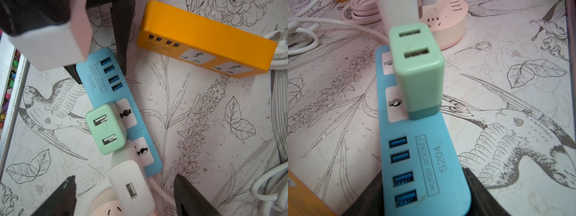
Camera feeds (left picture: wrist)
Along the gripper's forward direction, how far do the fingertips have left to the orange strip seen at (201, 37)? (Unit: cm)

10.2 centimeters

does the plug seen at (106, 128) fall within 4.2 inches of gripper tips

Yes

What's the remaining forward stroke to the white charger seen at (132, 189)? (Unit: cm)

1.0 centimeters

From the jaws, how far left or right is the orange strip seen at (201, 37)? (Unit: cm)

Right by 8.3 centimeters

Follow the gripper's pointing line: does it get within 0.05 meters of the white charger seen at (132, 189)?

Yes

